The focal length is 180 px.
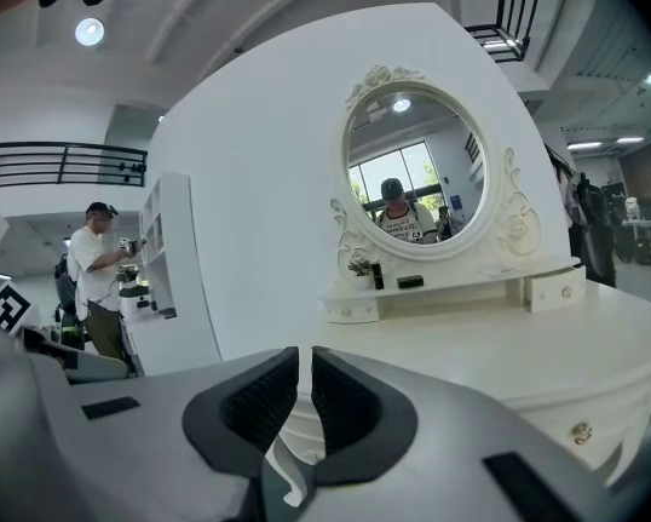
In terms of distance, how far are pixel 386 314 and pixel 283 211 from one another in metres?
0.59

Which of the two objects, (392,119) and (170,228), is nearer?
(392,119)

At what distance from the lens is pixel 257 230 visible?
0.88m

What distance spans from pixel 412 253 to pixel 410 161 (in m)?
0.30

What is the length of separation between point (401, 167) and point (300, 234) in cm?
46.2

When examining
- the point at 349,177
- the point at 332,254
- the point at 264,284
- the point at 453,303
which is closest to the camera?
the point at 453,303

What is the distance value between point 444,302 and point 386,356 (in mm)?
262

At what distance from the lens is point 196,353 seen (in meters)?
1.09

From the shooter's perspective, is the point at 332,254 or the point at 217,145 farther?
the point at 217,145

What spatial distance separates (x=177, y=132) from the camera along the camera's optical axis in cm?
136.0

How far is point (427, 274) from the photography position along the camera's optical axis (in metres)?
0.53

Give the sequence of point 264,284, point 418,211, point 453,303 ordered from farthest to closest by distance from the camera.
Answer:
1. point 264,284
2. point 418,211
3. point 453,303

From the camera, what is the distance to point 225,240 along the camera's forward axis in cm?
102.0

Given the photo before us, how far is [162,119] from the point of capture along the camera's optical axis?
1.68m

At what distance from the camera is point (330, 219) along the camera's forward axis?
69.2cm

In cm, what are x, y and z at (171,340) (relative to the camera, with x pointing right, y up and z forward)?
(-105.0, -57.1, 95.2)

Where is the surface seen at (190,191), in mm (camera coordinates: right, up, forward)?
(-1112, 572, 1214)

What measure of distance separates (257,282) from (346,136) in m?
0.80

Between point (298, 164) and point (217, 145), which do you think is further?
point (217, 145)

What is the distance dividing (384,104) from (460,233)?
0.52 meters

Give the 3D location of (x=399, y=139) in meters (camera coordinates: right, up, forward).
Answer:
(0.262, 0.408, 0.535)

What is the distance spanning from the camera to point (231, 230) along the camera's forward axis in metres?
0.98

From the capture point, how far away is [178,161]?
1337 mm
